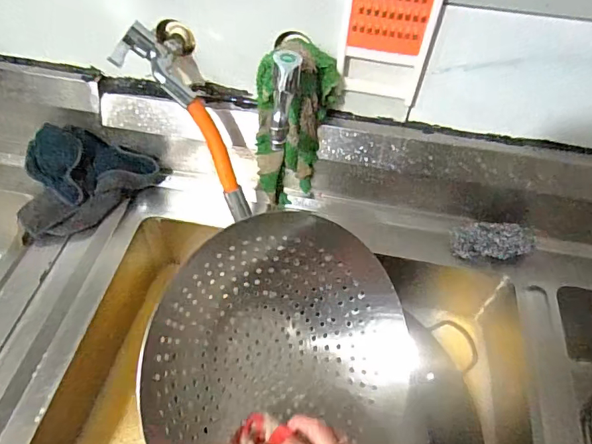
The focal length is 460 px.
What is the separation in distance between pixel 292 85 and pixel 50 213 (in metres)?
0.390

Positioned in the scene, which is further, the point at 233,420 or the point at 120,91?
the point at 120,91

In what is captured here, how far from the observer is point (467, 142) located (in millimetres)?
594

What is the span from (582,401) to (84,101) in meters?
0.849

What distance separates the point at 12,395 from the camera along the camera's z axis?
48.5 centimetres

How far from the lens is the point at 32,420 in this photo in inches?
18.62

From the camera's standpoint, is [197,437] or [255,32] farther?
[255,32]

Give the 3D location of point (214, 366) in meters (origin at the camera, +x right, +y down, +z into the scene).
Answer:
(-0.086, 0.153, 0.483)

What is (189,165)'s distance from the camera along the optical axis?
0.710m

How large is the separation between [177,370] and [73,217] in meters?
0.313

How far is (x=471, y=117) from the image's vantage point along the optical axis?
0.587 m

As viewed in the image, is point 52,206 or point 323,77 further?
point 52,206

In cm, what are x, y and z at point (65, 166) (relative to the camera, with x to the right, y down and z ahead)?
(-32.6, -7.9, 64.6)

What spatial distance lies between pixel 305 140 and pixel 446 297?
445 mm

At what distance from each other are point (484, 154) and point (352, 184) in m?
0.175

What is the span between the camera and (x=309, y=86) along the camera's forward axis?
528mm

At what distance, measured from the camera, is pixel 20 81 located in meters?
0.673

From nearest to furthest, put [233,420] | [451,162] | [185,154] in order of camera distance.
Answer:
[233,420] < [451,162] < [185,154]

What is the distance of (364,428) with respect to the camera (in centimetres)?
51.3

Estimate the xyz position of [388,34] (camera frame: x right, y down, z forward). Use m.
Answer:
(0.101, -0.204, 0.496)

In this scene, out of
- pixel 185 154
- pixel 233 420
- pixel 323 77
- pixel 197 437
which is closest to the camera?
pixel 197 437

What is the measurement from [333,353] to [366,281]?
0.311 feet

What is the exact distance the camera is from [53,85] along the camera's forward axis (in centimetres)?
66.1
